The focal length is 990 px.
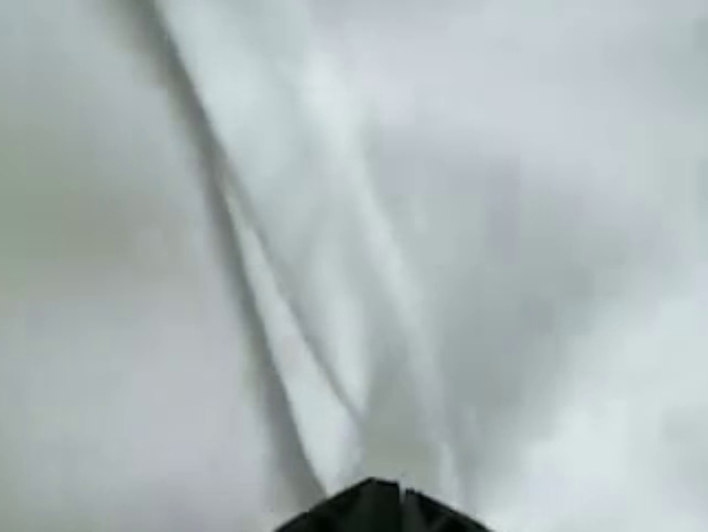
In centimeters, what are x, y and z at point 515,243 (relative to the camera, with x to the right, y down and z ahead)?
(2.7, -0.4, 16.5)

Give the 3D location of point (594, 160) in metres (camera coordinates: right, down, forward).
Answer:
(0.039, -0.017, 0.160)

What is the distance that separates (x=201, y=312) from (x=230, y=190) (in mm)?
22

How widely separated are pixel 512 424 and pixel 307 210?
0.172 ft

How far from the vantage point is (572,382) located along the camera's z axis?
0.563ft

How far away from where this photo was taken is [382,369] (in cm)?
17.3

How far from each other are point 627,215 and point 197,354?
7.7 cm

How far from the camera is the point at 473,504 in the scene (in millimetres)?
181

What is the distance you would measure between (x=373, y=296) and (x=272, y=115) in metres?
0.034

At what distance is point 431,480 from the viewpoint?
17.9 cm

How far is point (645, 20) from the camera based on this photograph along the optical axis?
0.153 m

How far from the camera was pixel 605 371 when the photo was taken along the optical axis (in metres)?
0.171

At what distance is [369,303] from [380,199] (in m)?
0.018

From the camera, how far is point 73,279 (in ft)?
0.569

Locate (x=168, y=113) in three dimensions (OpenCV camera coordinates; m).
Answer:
(-0.029, -0.023, 0.163)

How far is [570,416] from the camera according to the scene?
0.173m

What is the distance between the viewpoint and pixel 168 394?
0.586ft

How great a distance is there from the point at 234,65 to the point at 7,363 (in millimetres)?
66
